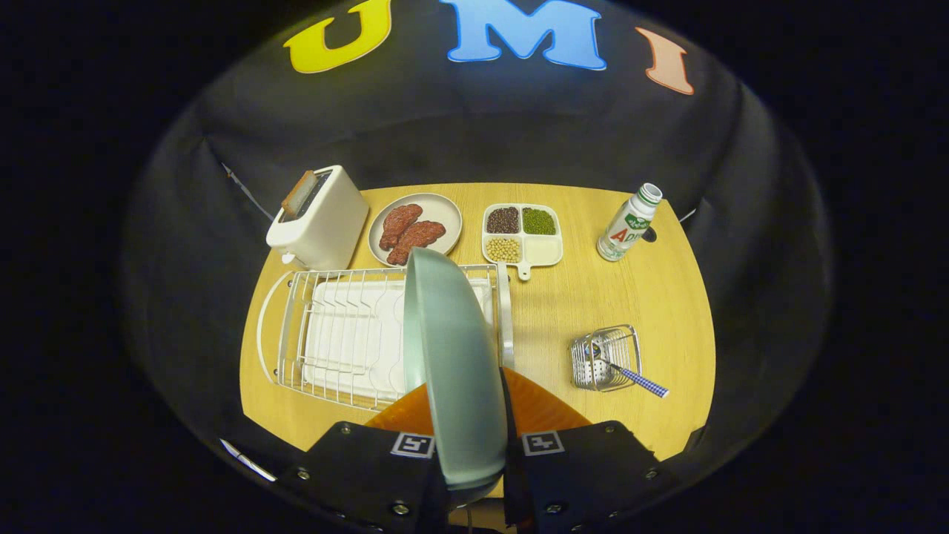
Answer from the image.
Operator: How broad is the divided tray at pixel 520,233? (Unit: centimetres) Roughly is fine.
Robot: I'd estimate 16 centimetres.
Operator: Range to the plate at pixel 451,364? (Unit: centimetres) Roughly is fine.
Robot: Looks like 8 centimetres.
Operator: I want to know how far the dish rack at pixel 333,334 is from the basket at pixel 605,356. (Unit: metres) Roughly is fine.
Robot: About 0.48 metres apart.
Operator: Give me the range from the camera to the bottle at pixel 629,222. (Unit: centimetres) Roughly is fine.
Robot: Its depth is about 34 centimetres.
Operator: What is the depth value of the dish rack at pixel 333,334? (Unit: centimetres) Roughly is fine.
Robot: Somewhere near 38 centimetres.
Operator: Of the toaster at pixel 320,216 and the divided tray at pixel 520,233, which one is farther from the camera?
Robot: The divided tray, I'd say.
